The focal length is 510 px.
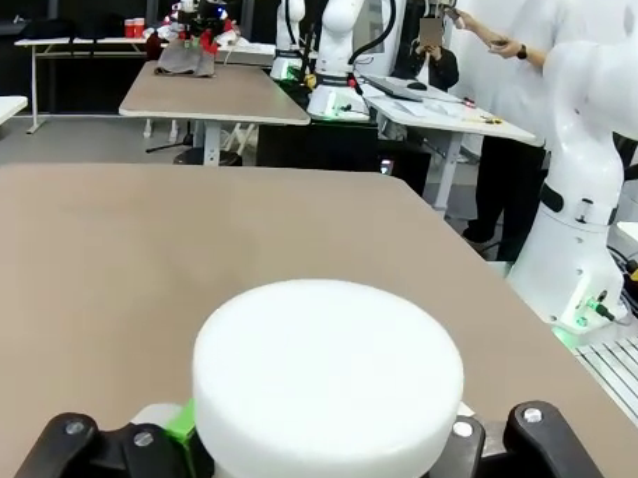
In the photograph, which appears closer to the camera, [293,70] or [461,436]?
[461,436]

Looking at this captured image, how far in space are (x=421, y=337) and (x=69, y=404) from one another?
0.26m

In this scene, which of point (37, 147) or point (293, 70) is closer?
point (293, 70)

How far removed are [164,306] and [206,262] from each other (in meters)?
0.08

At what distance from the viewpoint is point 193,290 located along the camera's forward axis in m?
0.42

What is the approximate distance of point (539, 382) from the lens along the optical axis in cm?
35.5

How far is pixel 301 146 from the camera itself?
5.766 feet

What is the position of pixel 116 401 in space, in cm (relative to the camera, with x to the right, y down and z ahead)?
(-12.5, 10.2, 28.7)

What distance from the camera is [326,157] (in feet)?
5.78

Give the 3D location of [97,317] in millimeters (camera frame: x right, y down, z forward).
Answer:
(-169, 61, 358)

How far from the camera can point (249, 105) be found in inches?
64.30

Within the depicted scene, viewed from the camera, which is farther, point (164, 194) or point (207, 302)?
point (164, 194)

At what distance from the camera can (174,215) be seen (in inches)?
21.30

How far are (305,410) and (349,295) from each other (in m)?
0.03

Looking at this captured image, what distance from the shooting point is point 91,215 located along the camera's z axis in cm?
51.5

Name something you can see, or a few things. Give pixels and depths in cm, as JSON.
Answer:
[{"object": "cap", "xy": [328, 394], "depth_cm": 8.1}]

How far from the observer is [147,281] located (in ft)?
1.36
